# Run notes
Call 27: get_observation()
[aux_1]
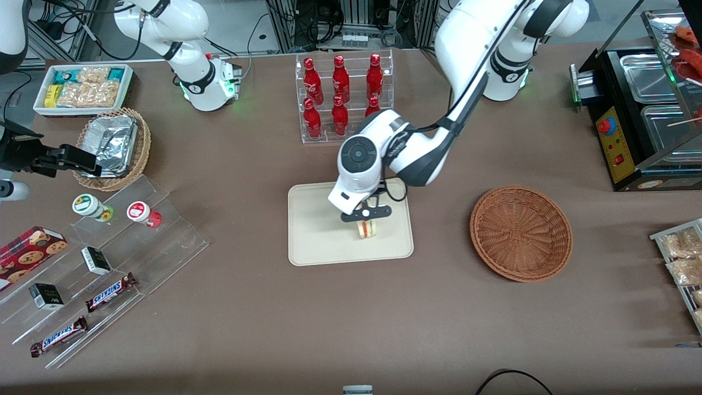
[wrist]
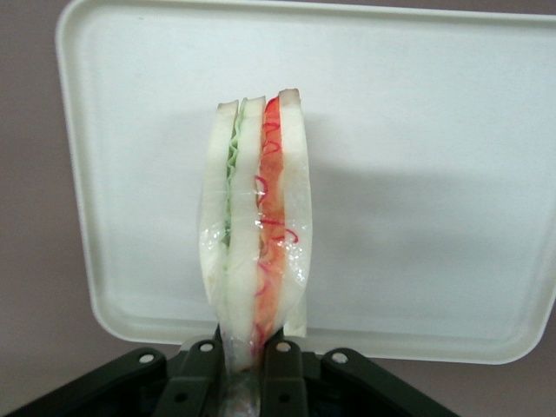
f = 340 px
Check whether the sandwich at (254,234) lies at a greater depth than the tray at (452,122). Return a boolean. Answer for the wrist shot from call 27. false
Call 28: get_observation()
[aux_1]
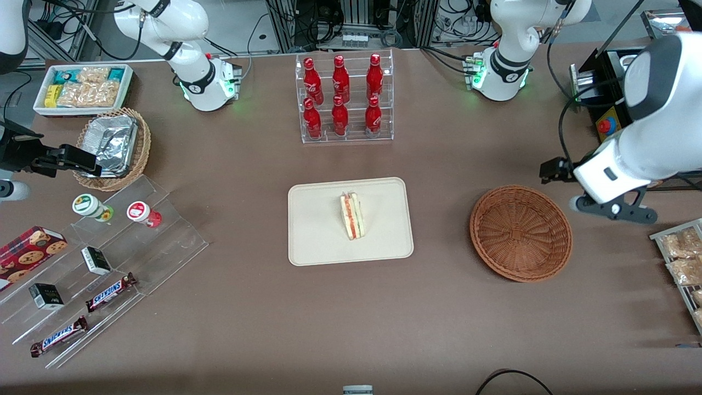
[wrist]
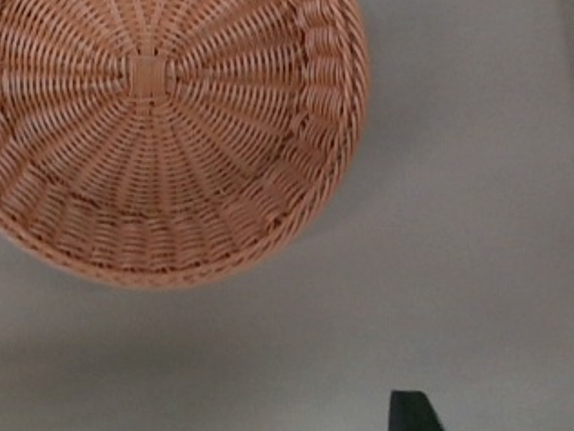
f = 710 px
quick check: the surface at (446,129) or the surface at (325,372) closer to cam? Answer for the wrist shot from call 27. surface at (325,372)
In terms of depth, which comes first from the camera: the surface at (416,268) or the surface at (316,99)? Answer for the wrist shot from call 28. surface at (316,99)
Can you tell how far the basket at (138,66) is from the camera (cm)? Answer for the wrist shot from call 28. 48.9
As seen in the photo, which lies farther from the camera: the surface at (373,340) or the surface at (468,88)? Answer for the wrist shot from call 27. surface at (373,340)
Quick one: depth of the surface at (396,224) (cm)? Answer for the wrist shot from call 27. 26.3
